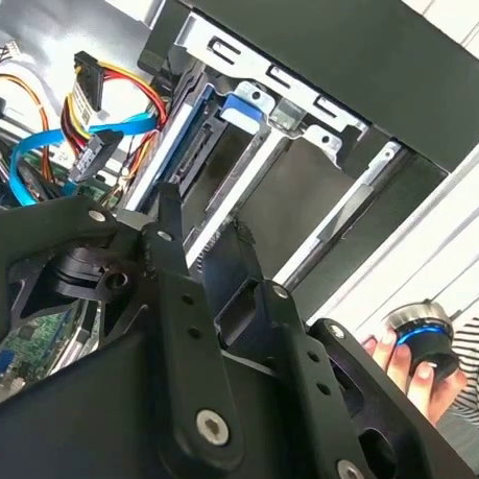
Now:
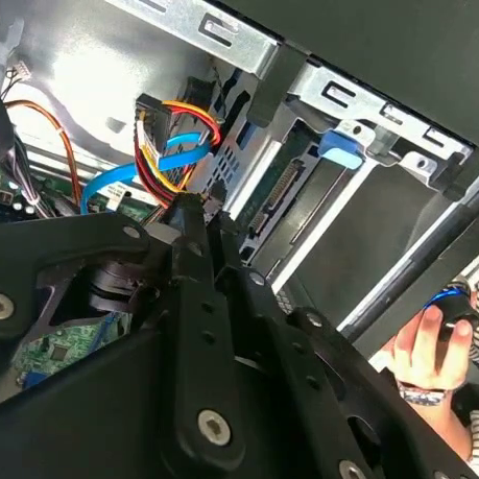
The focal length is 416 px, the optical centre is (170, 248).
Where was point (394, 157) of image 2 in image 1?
[301, 130]
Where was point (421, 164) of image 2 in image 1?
[325, 139]
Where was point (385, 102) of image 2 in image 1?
[271, 64]
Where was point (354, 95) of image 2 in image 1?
[239, 53]
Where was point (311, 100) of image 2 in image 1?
[198, 54]
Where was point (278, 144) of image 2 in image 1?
[189, 108]
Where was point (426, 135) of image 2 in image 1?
[316, 103]
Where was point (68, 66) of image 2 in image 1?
[55, 50]
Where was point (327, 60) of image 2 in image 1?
[208, 14]
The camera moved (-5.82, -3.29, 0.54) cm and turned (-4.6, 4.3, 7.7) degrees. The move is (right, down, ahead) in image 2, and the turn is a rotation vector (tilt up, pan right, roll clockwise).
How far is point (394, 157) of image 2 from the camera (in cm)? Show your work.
Same point in image 1: (301, 130)
Lens distortion: small
Corrected for the turn = (301, 130) rotated by (4.6, -4.3, -7.7) degrees = (251, 81)
Parallax in x = 251 − 394 = -143 px
Pixels from centre = 251 − 170 = 81 px
Depth = (focal length × move right − pixels from centre × move ahead) / parallax = (416 × (-5.82) − 81 × 0.54) / (-143) = (-2421.12 − 43.74) / (-143) = -2464.86 / (-143) = 17.2 cm
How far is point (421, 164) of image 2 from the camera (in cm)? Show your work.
Same point in image 1: (325, 139)
Lens distortion: small
Corrected for the turn = (325, 139) rotated by (4.6, -4.3, -7.7) degrees = (276, 88)
Parallax in x = 276 − 421 = -145 px
Pixels from centre = 276 − 170 = 106 px
Depth = (focal length × move right − pixels from centre × move ahead) / parallax = (416 × (-5.82) − 106 × 0.54) / (-145) = (-2421.12 − 57.24) / (-145) = -2478.36 / (-145) = 17.1 cm
